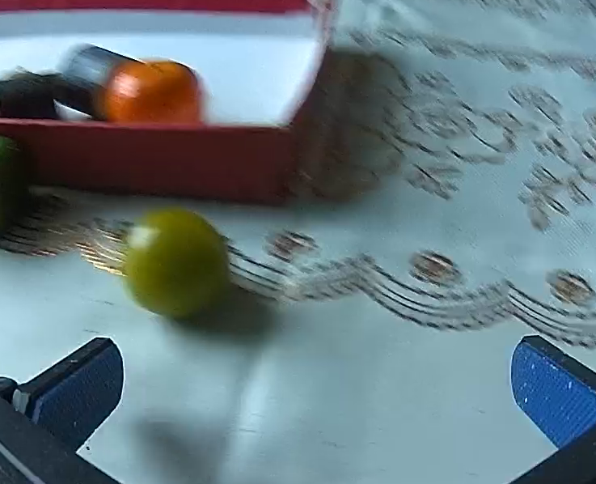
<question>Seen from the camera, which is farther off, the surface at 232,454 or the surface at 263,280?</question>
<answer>surface at 263,280</answer>
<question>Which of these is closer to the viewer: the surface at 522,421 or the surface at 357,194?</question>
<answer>surface at 522,421</answer>
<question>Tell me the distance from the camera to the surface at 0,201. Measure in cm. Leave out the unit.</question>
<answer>21</answer>
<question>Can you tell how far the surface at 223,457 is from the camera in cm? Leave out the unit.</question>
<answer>15</answer>
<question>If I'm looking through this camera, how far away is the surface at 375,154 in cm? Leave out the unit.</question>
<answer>27</answer>
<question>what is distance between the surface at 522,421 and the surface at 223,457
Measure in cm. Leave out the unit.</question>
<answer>8</answer>
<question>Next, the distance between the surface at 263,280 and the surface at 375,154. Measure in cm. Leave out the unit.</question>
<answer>10</answer>
